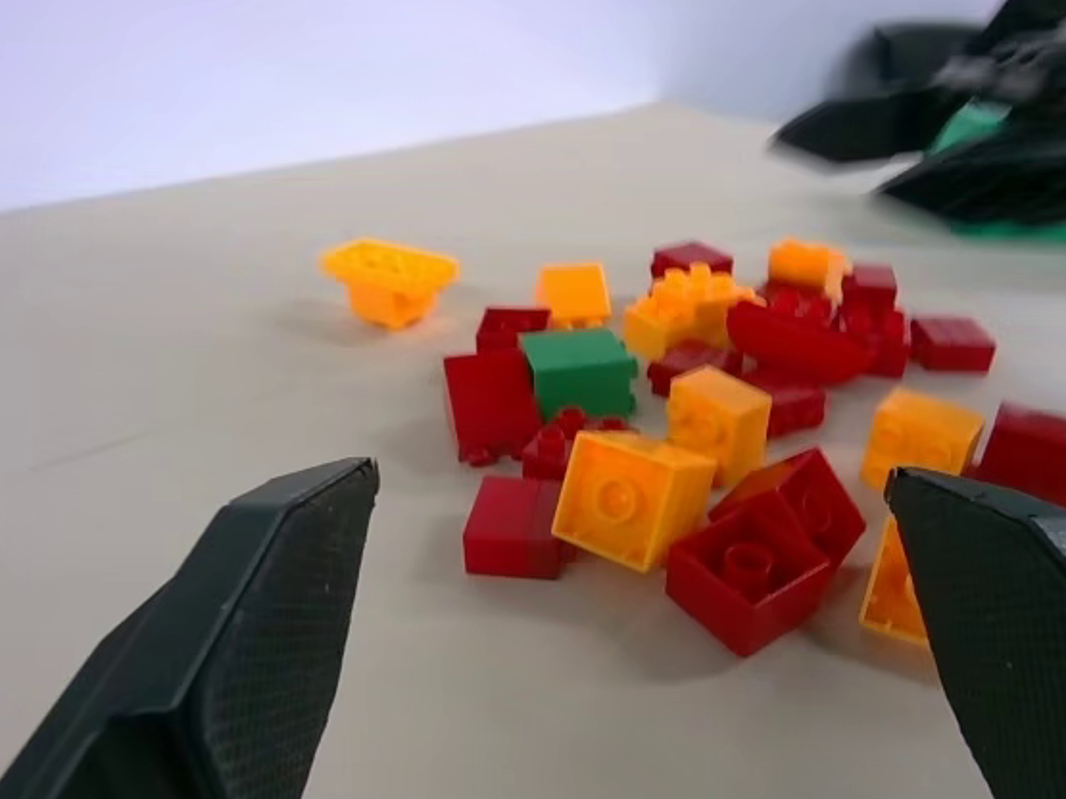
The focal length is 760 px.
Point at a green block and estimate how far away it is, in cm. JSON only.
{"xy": [584, 371], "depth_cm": 27.9}
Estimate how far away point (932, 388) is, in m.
0.327
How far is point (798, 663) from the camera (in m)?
0.199
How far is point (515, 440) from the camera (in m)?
0.272
